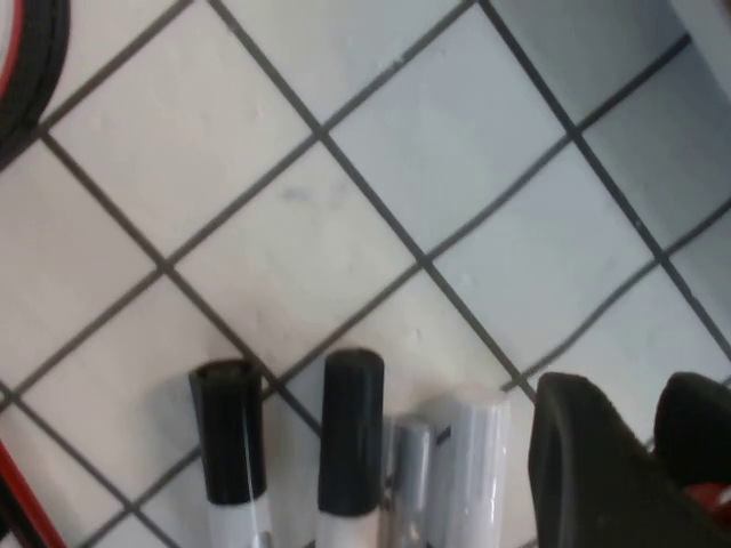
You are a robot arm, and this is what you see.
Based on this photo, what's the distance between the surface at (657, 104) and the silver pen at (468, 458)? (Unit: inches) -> I get 3.8 inches.
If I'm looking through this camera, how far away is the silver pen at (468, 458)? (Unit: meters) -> I'd say 0.166 meters.
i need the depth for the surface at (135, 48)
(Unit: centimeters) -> Roughly 15.2 centimeters from the viewpoint.
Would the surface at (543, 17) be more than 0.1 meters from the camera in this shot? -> yes
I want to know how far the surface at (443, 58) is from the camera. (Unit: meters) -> It's roughly 0.159 meters from the lens.
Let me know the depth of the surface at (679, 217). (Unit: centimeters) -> Around 17.3 centimeters.
